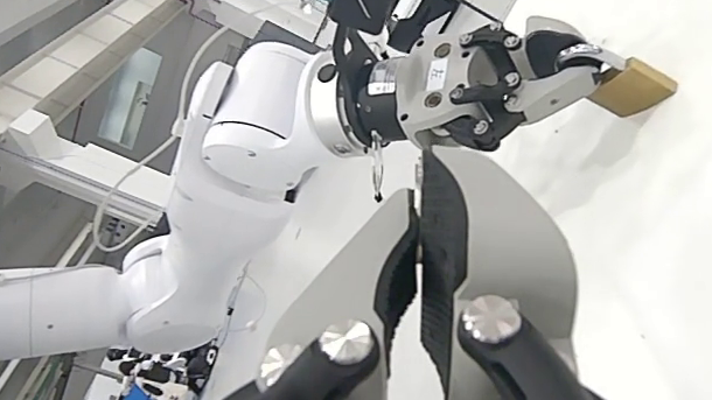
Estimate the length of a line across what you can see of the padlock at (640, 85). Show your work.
Physical span ≈ 3.6 cm
Opposite edges: (612, 112), (657, 70)
Span in pixels = √((657 - 612)² + (112 - 70)²) = 62 px
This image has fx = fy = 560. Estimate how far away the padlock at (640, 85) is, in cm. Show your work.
Distance from the camera = focal length · physical span / span in pixels = 560 · 3.6 / 62 = 32.5 cm
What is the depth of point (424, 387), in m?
0.45
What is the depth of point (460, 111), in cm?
33.7
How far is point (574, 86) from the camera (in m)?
0.32
